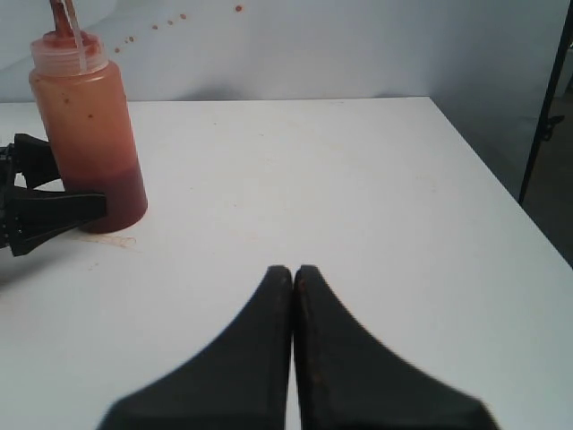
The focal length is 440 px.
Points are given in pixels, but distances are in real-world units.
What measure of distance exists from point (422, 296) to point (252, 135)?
334 millimetres

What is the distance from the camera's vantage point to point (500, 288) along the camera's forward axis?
0.368 metres

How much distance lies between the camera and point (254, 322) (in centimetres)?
8.6

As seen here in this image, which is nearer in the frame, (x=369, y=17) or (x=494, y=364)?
(x=494, y=364)

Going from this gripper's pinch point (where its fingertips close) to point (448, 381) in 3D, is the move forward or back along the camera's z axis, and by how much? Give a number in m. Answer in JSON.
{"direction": "forward", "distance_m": 0.176}

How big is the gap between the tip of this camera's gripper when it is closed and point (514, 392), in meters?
0.244

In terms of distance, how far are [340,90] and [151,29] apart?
0.300 m

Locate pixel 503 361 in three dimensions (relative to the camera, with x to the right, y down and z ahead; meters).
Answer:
(0.151, 0.114, 0.309)

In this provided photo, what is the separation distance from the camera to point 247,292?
1.184ft

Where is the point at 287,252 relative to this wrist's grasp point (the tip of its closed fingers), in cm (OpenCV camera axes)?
(0.0, 1.6, 28.2)

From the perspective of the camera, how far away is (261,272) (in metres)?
0.380

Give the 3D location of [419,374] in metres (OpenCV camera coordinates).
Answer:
(0.020, 0.027, 0.067)

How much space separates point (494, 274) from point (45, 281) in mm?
379

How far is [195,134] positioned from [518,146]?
560mm

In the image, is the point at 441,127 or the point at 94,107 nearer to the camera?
the point at 94,107

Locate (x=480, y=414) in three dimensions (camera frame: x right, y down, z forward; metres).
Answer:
(0.023, 0.025, 0.052)

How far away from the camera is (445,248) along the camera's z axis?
41.0cm

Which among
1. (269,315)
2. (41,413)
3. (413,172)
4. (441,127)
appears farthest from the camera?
(441,127)

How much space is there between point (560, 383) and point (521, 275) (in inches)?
4.14

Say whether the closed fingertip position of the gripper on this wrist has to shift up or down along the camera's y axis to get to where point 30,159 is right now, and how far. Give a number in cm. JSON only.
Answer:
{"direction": "up", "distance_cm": 6.8}

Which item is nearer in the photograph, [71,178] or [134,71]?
[71,178]

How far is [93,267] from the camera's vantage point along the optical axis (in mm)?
384

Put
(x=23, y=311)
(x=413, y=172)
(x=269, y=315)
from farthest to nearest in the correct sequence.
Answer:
(x=413, y=172), (x=23, y=311), (x=269, y=315)

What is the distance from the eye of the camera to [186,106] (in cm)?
68.8

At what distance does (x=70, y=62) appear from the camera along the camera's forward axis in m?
0.346

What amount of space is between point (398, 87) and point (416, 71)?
0.035m

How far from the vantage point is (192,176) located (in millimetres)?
512
